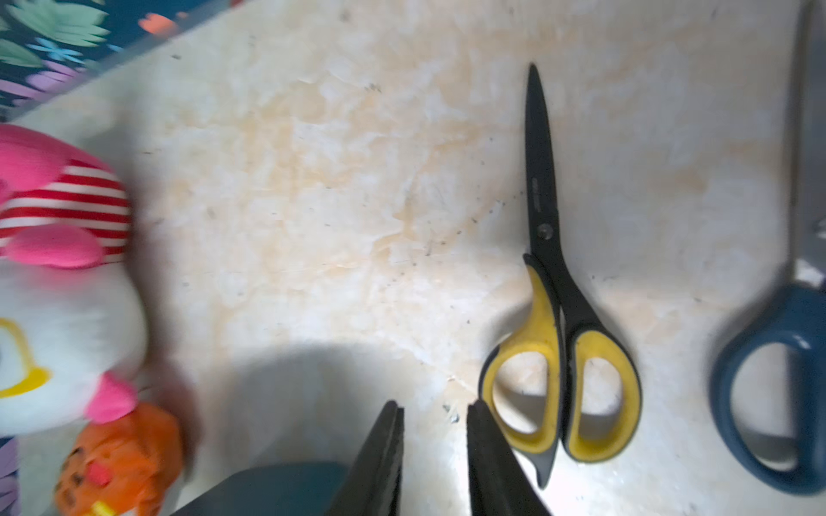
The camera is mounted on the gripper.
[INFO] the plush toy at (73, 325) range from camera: 0.181 meters
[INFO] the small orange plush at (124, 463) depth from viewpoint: 0.179 meters
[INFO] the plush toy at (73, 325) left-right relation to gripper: left
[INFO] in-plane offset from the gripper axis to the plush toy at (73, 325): left by 0.217 meters, down by 0.030 meters
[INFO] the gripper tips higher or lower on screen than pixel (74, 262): lower
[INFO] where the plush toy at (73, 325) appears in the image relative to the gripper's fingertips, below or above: above
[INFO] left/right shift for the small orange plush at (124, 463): left by 0.182 meters
